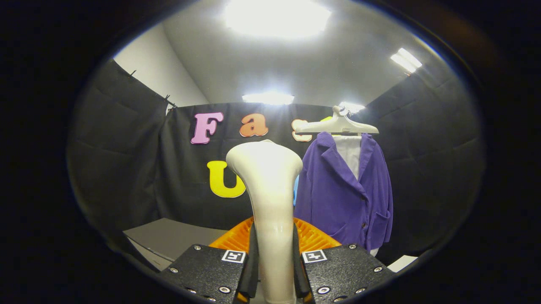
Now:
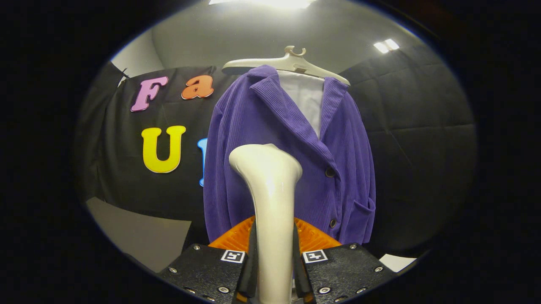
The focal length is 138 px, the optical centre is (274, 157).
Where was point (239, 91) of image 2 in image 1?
[314, 156]
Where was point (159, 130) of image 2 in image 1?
[224, 163]
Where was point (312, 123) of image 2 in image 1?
[354, 172]
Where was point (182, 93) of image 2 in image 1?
[240, 130]
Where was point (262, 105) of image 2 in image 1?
[329, 166]
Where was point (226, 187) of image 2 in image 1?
[313, 209]
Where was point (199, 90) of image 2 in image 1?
[255, 129]
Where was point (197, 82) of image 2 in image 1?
[251, 120]
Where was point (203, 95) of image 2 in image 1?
[260, 133]
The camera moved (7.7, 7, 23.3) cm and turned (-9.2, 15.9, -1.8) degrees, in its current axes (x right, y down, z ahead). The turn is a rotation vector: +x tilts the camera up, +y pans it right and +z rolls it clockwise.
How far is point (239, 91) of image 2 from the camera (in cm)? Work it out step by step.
Match in image 1: (314, 156)
Lens distortion: too large to triangulate
Depth ≈ 23.3 cm
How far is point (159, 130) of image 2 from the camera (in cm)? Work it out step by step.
Match in image 1: (224, 163)
Lens distortion: too large to triangulate
Depth ≈ 61.2 cm
